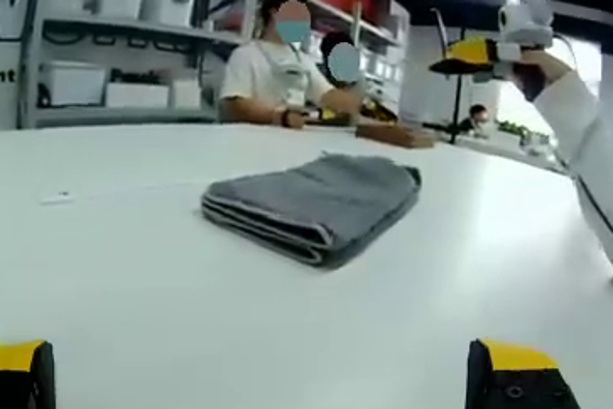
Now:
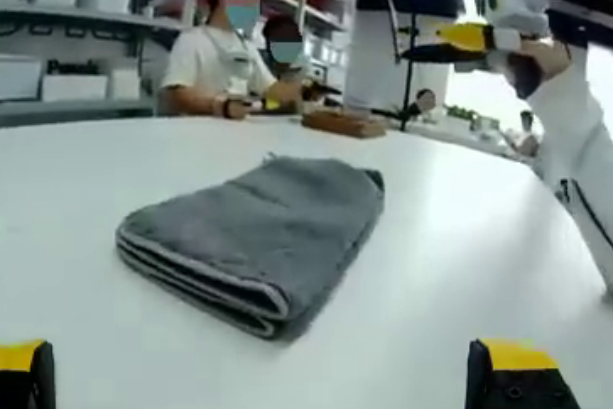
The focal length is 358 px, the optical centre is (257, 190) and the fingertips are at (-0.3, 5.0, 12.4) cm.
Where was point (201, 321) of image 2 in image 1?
[265, 252]
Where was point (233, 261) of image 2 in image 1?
[291, 211]
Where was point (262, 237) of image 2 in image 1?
[315, 202]
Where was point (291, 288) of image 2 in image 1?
[336, 229]
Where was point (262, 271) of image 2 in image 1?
[314, 217]
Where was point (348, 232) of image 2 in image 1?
[384, 205]
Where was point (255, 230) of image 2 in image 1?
[310, 198]
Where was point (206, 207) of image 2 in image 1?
[271, 183]
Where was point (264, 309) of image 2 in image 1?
[314, 242]
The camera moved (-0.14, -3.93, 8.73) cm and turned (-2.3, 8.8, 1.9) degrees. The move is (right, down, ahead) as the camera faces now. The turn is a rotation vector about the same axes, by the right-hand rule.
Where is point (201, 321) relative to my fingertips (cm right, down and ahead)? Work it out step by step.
Match in image 1: (265, 252)
Lens distortion: too large to triangulate
Estimated depth ≈ 20.7 cm
Right of the camera ≈ -3.4 cm
Down from the camera ≈ 8.1 cm
Offset = (right, down, depth) - fingertips = (-3.4, 8.1, 20.7) - (-0.3, 5.0, 12.4) = (-3.1, 3.1, 8.3) cm
Would the fingertips close on that exact spot? no
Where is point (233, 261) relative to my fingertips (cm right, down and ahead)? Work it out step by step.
Match in image 1: (291, 211)
Lens distortion: small
Without the rotation = (291, 211) rotated by (2.3, -8.8, -1.9) degrees = (236, 196)
Disparity in y = 196 - 261 = -65 px
Pixels from centre = 196 - 190 = 6 px
Depth = (focal length * move down - pixels from centre * move ahead) / disparity = (358 * (-3.93) - 6 * 8.73) / (-65) = (-1406.94 - 52.38) / (-65) = -1459.32 / (-65) = 22.5 cm
Right of the camera = (x - centre x) * depth / focal length = (233 - 257) * 22.5 / 358 = -1.5 cm
Down from the camera = (y - centre y) * depth / focal length = (261 - 190) * 22.5 / 358 = 4.5 cm
Offset = (right, down, depth) - fingertips = (-1.5, 4.5, 22.5) - (-0.3, 5.0, 12.4) = (-1.2, -0.5, 10.1) cm
Would the fingertips close on that exact spot? no
